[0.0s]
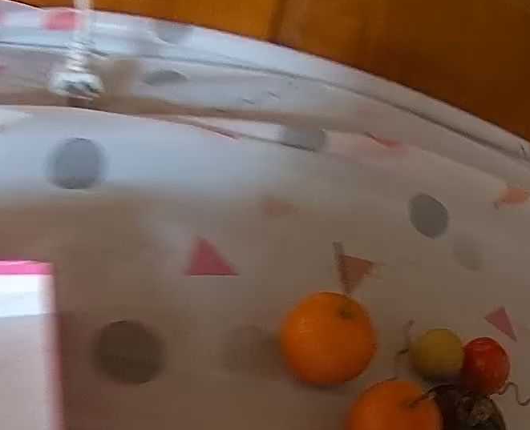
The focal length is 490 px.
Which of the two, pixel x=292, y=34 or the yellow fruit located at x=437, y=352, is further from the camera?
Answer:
It would be pixel x=292, y=34.
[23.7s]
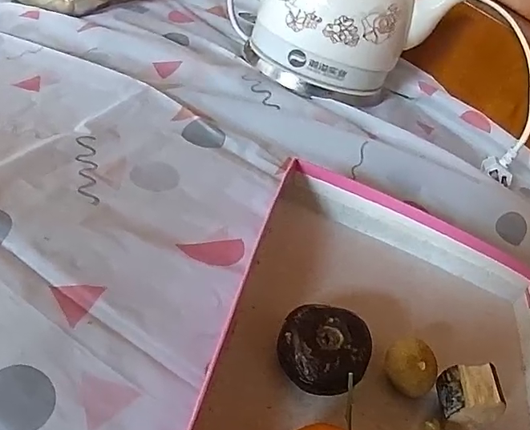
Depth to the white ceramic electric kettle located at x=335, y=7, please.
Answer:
Around 419 mm.
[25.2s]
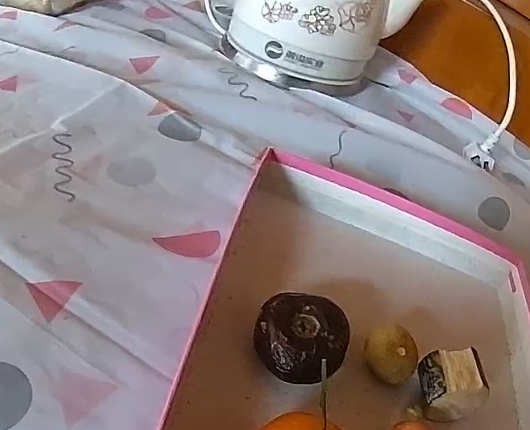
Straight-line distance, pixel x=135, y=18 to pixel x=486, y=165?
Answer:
Close to 392 mm.
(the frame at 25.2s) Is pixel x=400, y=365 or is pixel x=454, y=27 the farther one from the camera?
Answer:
Probably pixel x=454, y=27.
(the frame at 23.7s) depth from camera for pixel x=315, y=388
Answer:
The depth is 196 mm.
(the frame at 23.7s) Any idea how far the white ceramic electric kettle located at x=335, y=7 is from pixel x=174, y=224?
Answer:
271 mm
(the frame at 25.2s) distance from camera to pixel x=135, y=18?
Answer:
Maybe 502 mm.
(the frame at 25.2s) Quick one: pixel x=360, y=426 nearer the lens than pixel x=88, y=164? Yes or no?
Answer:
Yes.
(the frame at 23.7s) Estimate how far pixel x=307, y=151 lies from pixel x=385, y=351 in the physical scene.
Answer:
The distance is about 180 mm.
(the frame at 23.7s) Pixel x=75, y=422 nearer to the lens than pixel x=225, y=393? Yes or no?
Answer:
Yes.
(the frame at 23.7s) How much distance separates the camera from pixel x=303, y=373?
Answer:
It's roughly 196 mm from the lens.
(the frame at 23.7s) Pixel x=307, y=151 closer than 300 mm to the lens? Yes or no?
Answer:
No.
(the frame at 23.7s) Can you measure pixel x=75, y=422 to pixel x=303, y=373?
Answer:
Roughly 95 mm in a straight line.
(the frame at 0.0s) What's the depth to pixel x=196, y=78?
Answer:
Somewhere near 366 mm.
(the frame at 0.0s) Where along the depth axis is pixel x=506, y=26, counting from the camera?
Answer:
That's 374 mm.
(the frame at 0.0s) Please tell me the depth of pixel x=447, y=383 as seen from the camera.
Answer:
Roughly 226 mm from the viewpoint.
